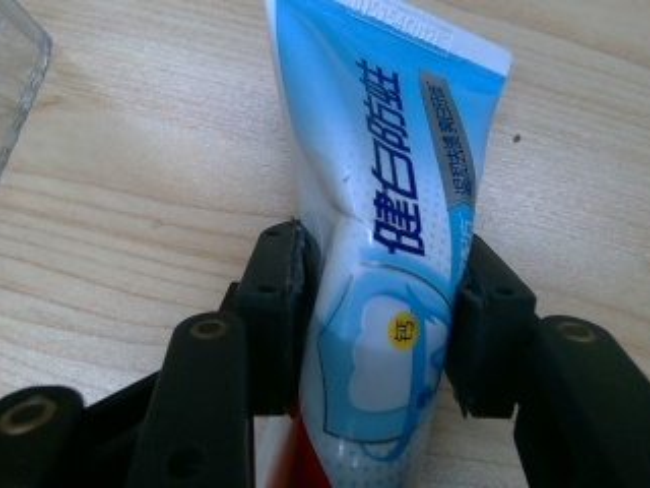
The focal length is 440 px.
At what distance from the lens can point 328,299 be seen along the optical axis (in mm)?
71

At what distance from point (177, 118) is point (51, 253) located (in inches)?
1.84

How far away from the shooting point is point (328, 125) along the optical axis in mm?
74

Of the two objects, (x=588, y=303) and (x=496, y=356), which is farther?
(x=588, y=303)

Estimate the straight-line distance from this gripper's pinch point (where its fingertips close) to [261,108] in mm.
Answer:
50

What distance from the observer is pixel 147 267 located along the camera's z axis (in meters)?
0.112

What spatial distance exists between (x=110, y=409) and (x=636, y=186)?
129 mm

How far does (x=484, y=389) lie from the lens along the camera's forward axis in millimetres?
74

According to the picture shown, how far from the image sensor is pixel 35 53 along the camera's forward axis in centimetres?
11.2

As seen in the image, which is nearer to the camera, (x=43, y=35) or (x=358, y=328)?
(x=358, y=328)

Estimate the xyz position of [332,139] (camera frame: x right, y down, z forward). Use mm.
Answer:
(1, -17, 73)

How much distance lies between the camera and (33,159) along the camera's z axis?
4.51 inches

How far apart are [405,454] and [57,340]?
8.9cm

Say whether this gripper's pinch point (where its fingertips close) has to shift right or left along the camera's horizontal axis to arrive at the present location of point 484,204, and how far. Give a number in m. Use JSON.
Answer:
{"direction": "right", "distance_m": 0.031}

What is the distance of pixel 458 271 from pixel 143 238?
79 mm

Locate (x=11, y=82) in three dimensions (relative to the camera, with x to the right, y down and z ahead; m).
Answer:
(-0.076, -0.039, 0.107)

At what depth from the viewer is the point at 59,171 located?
0.114 metres

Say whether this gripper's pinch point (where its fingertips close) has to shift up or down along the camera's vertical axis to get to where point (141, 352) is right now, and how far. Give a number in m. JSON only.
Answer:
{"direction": "down", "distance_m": 0.021}

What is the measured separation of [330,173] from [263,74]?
2.25 inches

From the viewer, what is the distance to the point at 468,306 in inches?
2.88

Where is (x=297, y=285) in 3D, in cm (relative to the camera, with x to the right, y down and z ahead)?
(-0.5, 0.7, 7.6)

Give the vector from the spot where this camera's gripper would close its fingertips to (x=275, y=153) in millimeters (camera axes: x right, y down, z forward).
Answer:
(-23, -30, 2)

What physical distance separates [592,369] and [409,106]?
0.050m

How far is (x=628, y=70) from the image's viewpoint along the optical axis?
4.59 inches
